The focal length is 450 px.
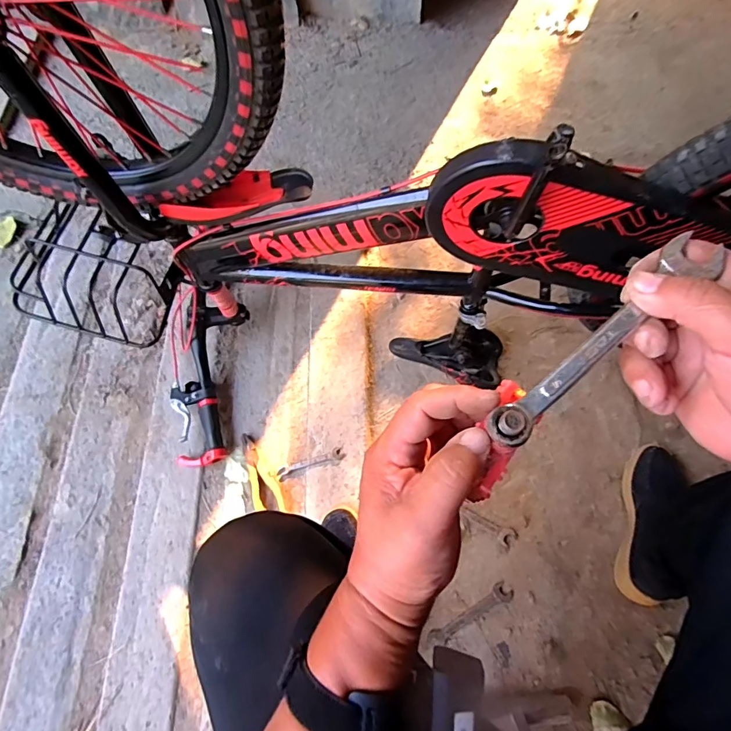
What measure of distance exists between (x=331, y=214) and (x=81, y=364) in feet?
2.189

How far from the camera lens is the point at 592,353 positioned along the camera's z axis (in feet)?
0.783

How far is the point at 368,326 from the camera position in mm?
965

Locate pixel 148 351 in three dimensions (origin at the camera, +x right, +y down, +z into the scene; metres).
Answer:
(-0.451, -0.030, 0.934)

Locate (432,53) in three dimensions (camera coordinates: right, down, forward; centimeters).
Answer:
(19.6, -91.0, 131.2)

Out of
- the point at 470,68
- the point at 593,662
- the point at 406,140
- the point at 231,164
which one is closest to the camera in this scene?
the point at 231,164

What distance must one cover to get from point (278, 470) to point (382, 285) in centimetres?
39.3

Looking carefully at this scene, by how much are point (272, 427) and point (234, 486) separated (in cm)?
12.7

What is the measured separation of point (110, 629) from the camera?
28.73 inches

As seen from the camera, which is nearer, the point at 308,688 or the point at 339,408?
the point at 308,688

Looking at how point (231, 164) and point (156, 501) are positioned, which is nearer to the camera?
point (231, 164)

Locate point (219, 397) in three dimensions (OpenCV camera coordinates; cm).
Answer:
(-29.0, 6.3, 89.2)

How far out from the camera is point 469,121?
122.5 centimetres

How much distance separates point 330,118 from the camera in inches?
47.09

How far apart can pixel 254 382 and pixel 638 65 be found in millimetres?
1460

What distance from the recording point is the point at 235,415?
2.858 ft

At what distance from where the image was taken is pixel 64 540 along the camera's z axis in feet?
2.556

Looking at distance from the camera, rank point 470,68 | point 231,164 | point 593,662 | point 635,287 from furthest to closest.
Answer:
1. point 470,68
2. point 593,662
3. point 231,164
4. point 635,287

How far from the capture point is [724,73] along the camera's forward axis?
1332 mm

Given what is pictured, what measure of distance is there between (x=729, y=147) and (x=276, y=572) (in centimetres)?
49.6

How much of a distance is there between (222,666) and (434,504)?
0.188 meters

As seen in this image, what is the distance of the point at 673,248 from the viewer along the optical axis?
0.240 metres

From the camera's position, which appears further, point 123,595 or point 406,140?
point 406,140
